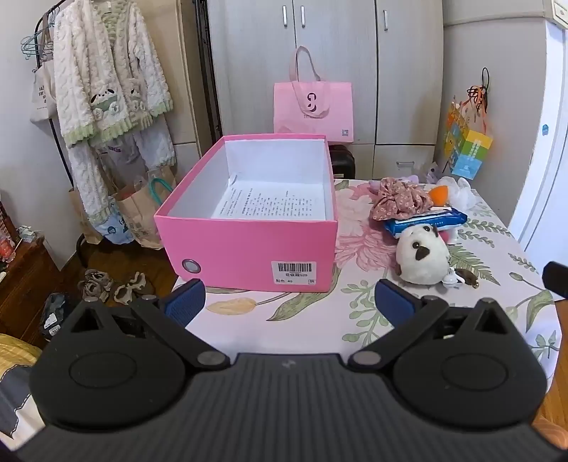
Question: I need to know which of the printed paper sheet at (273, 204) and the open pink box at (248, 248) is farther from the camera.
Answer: the printed paper sheet

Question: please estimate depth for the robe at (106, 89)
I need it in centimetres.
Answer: 71.9 centimetres

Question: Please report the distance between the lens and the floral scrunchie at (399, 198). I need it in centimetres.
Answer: 37.4 centimetres

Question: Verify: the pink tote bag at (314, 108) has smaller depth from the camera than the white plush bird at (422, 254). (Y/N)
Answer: N

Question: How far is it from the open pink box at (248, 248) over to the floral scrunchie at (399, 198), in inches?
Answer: 9.4 inches

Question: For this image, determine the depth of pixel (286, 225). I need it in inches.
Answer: 10.2 inches

